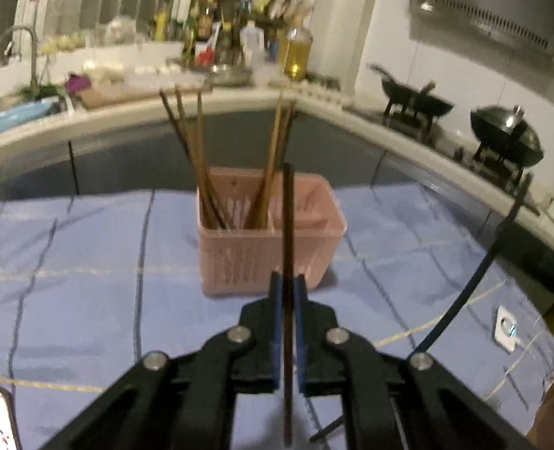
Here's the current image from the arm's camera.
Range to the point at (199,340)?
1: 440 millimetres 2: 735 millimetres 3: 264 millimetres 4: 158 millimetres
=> 3
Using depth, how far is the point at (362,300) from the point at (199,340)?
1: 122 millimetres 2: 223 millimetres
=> 2
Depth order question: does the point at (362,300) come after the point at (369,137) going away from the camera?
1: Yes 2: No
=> 2
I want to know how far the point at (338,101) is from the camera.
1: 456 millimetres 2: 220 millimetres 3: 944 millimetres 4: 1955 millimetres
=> 3
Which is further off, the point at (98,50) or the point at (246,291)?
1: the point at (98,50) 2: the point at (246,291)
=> 1
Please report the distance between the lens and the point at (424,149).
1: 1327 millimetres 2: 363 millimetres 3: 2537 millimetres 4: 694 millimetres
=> 4
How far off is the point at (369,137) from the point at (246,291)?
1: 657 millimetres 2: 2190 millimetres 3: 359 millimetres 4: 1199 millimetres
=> 1
